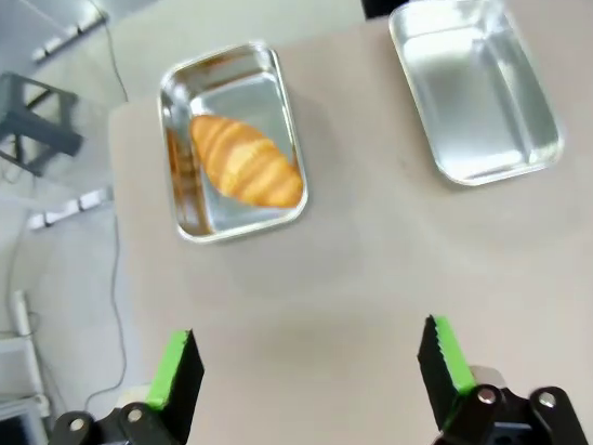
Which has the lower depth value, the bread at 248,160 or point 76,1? the bread at 248,160
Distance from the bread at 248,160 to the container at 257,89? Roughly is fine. ~0.10 m
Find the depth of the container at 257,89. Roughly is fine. ~0.40 m
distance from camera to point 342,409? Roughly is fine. ~0.35 m
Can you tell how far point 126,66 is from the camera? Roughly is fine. ~1.54 m
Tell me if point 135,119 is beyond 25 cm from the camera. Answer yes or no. yes
